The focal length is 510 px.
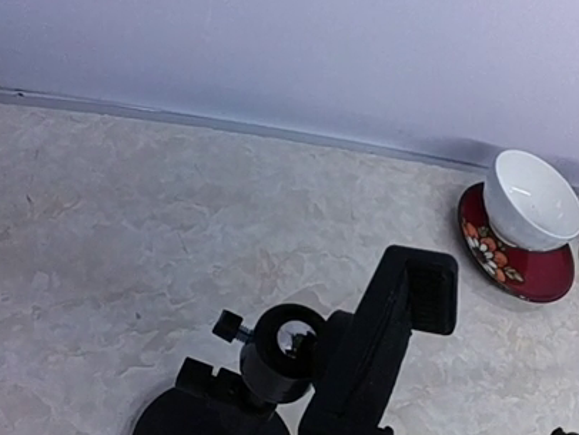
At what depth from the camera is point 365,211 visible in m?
0.49

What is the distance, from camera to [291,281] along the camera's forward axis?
1.383ft

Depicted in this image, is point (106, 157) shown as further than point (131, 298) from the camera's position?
Yes

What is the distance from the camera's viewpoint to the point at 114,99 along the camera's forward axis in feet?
1.69

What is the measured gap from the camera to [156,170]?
0.45 m

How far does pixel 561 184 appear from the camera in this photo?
0.51 metres

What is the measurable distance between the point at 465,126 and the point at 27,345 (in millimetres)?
510

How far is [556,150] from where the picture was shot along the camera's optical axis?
0.61 metres

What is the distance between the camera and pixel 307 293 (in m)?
0.42

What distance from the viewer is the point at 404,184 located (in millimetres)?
535

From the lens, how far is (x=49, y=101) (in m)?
0.48

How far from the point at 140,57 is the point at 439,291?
0.41m

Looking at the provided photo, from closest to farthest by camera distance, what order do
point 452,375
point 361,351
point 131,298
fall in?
point 361,351, point 131,298, point 452,375

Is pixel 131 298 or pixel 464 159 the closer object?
pixel 131 298

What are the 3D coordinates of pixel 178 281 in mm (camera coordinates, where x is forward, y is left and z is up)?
(394, 88, -51)

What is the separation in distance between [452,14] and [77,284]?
1.365 ft

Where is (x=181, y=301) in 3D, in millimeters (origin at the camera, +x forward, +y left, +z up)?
(383, 84, -65)

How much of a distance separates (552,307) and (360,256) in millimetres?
228

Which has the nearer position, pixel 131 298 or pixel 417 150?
pixel 131 298

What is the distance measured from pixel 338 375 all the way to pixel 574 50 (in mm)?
516

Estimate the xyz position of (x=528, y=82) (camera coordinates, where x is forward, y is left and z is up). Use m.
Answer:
(0.515, -0.269, 0.156)

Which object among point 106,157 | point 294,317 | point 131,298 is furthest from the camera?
point 106,157

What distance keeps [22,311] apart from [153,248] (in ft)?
0.39
